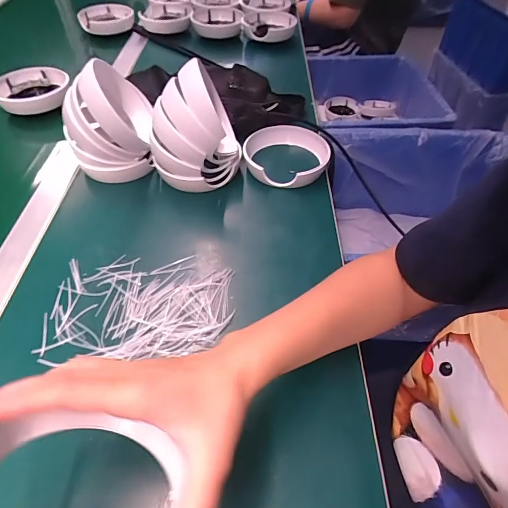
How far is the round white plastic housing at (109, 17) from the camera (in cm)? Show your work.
Endpoints: (78, 21), (134, 15)
Real span: about 12.6 cm
Span in the image = sqrt((134 - 78)^2 + (21 - 15)^2) = 56 px
Focal length: about 370 px
Distance from the camera = focal length * real span / span in the image = 370 * 12.6 / 56 = 83.2 cm
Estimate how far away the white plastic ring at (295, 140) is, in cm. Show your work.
Endpoints: (242, 154), (331, 154)
Real span: about 12.3 cm
Span in the image = 331 - 242 = 89 px
Distance from the camera = focal length * real span / span in the image = 370 * 12.3 / 89 = 51.1 cm
